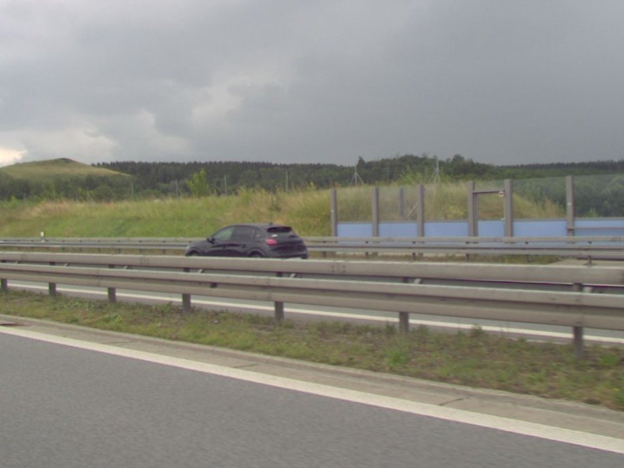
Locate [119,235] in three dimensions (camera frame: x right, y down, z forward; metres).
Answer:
(-11.27, 0.08, 39.83)

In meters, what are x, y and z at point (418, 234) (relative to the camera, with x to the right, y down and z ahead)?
(3.84, 0.00, 24.84)

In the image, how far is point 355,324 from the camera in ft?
31.0

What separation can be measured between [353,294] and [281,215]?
82.3 ft

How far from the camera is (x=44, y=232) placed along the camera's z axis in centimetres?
4613

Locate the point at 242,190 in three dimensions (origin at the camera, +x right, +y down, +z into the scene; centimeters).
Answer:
(-362, -222, 3551)

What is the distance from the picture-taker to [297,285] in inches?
337

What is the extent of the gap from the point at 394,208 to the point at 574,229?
9.13m

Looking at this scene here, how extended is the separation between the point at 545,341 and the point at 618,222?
46.9ft

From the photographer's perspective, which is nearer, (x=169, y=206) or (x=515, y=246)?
(x=515, y=246)

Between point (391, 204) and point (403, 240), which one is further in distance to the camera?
point (391, 204)

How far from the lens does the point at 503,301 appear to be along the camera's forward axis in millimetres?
6877

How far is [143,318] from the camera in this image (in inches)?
418

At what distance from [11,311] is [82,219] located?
112ft

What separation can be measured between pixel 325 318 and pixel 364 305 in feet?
7.68

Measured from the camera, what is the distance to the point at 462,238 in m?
23.8

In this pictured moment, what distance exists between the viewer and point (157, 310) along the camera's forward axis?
1106cm

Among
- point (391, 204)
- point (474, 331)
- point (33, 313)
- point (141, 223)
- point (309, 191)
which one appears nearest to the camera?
point (474, 331)

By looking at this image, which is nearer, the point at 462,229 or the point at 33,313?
the point at 33,313

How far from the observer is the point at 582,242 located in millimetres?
19964

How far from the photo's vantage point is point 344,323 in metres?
8.99

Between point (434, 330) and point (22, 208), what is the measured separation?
5332 cm

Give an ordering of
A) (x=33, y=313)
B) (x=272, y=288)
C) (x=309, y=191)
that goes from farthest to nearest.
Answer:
(x=309, y=191), (x=33, y=313), (x=272, y=288)
